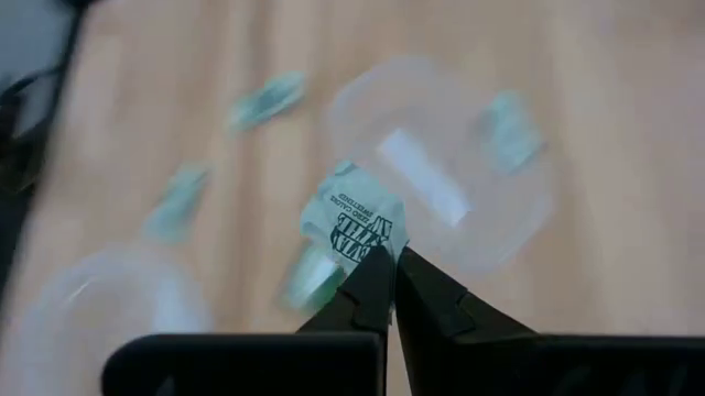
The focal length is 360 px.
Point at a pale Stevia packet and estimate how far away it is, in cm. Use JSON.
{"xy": [354, 220], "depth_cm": 11.7}
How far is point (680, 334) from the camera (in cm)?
22.0
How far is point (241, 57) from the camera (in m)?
0.310
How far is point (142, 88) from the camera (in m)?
0.309
